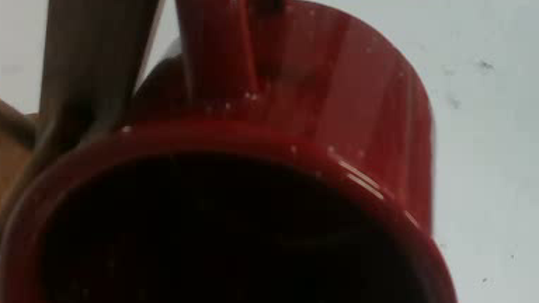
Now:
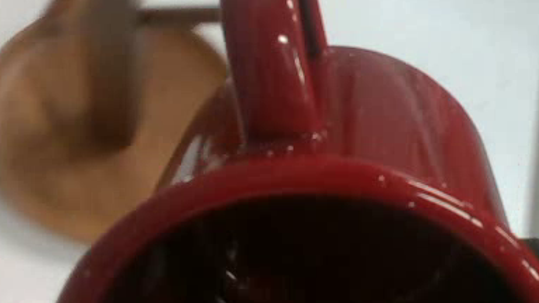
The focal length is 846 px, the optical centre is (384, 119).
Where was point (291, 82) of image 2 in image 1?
moved
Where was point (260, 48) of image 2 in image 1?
moved
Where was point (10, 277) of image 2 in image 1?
out of view
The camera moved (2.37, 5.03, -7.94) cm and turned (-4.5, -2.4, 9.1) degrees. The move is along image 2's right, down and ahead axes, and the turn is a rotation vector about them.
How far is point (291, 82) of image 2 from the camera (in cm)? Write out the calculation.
Same point in image 1: it moved, so can't triangulate
Depth by eye: about 12.4 cm
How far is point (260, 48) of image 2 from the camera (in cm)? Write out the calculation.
Same point in image 1: it moved, so can't triangulate
Depth by eye: about 12.4 cm
